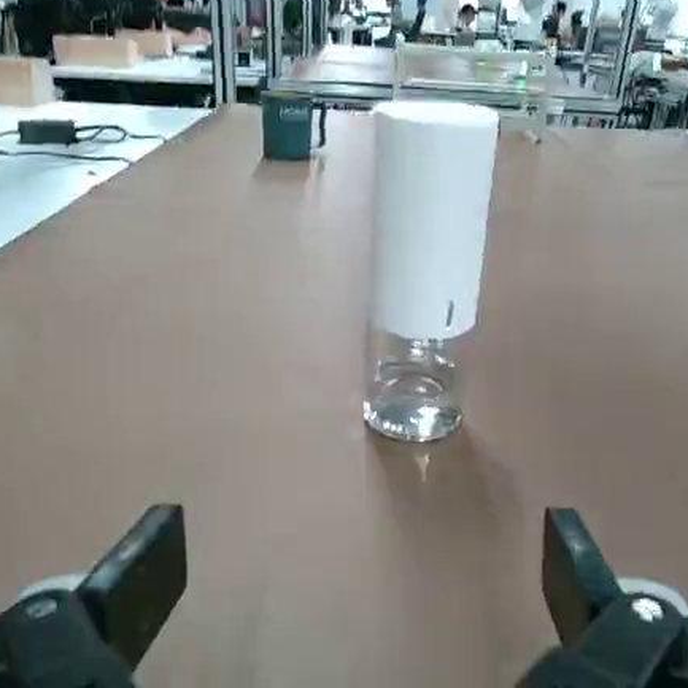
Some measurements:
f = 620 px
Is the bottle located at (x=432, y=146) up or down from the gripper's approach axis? Up.
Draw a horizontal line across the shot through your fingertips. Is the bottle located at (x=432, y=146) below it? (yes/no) No.
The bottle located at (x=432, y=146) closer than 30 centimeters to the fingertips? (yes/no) Yes.
